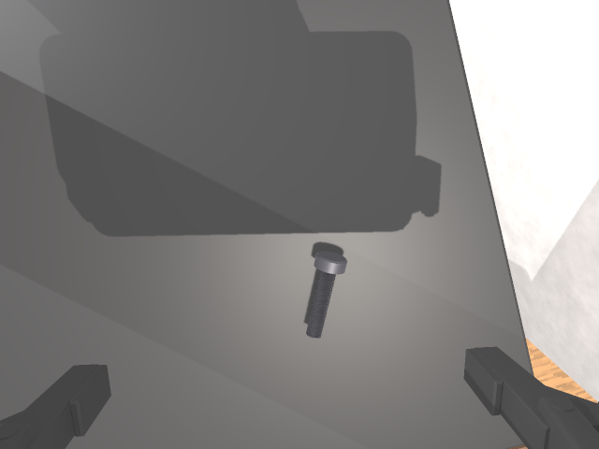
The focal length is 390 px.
- Is the bolt seen at (324, 289) less than 10 cm from the gripper's fingertips?
= yes
- How far are the gripper fingertips from pixel (31, 29) in centimeters? Digits only.
= 17.6
- Which way is pixel (256, 181) from the fingertips, left or right, and how far in centimeters? Digits only. Positive means right.
= -1.4
- pixel (6, 9) relative to the jaws, all three axes please
In centimeters, please. Digits only. Positive means right and down and forward.
= (-11.7, -11.9, +8.2)
- In the tool frame, what's the up-or-down component of the offset to pixel (256, 181) from the tool axis in centimeters? Digits only. Positive means down.
= -4.7
- how much further does the gripper need to advance to be level with pixel (256, 181)
In centimeters, please. Digits only.
= 8.1
